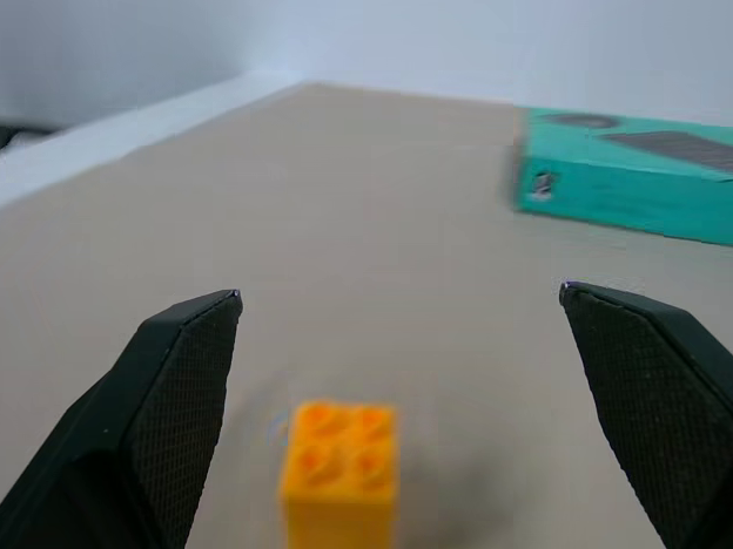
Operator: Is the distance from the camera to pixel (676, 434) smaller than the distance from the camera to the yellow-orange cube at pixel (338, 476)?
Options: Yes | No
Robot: Yes
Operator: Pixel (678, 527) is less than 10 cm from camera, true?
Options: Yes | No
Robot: Yes
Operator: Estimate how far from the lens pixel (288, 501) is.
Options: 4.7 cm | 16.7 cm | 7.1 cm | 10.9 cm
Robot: 10.9 cm
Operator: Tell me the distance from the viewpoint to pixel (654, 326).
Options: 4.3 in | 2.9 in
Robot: 2.9 in
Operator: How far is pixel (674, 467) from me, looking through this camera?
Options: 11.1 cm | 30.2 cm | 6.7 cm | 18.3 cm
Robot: 6.7 cm
